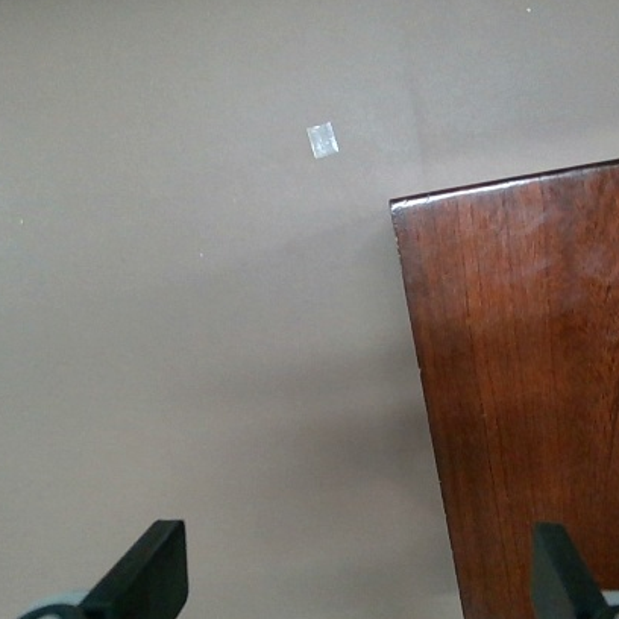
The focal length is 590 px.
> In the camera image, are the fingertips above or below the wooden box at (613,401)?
below
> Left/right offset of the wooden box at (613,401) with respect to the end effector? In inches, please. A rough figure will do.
6 right
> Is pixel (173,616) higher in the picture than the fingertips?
no
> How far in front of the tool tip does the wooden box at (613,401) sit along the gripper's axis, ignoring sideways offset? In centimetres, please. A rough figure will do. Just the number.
23
